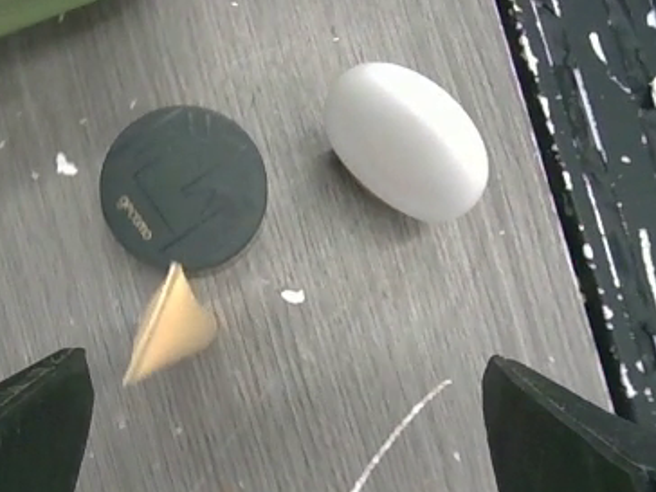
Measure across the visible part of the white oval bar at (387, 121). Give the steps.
Real size ≈ 5.9 cm
Edge pixels: (341, 75), (473, 207)
Size in pixels = √((473 − 341)² + (207 − 75)²) = 187 px
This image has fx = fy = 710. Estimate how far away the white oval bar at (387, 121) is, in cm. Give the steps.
Depth = focal length × real size / size in pixels = 710 × 5.9 / 187 = 22.4 cm
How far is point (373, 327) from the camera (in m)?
0.29
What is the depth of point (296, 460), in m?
0.28
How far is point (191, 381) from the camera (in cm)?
28.4
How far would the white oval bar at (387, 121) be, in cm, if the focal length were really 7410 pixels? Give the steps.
Depth = focal length × real size / size in pixels = 7410 × 5.9 / 187 = 233.8 cm
